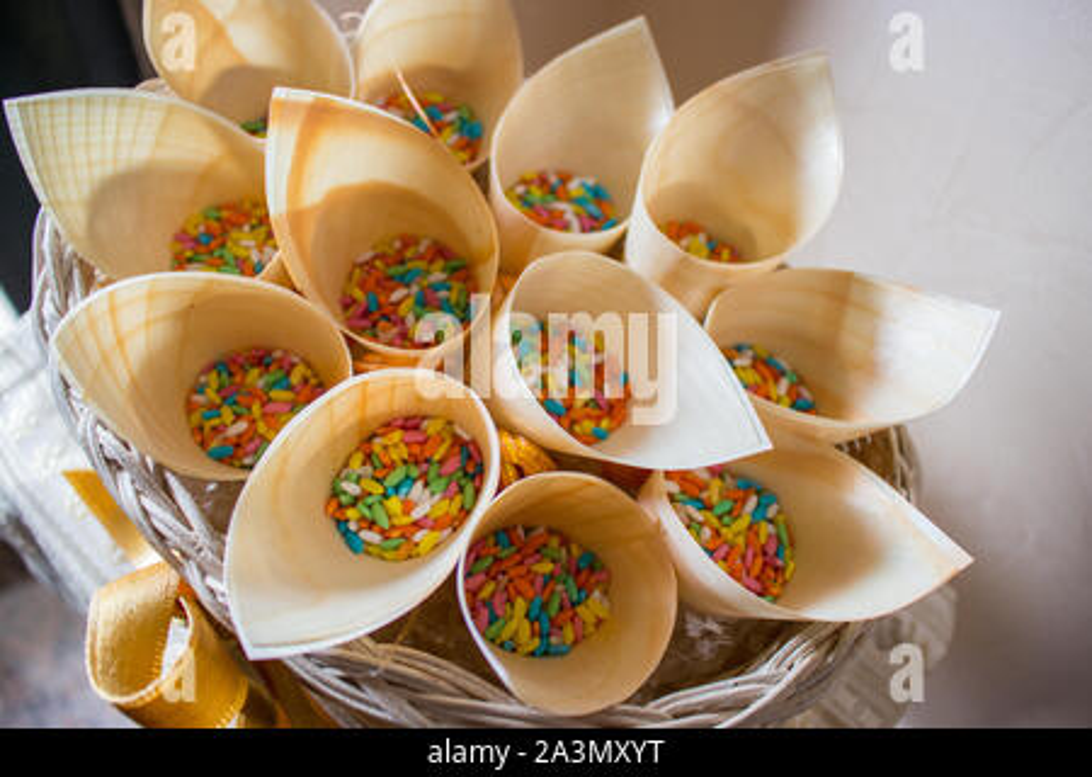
The depth at the woven wicker basket at (440, 637) is 13 inches.
The distance between the lens and the yellow ribbon at (200, 659) is 13 inches.
distance from the woven wicker basket at (440, 637) to the yellow ribbon at (200, 659) is roughly 3 inches
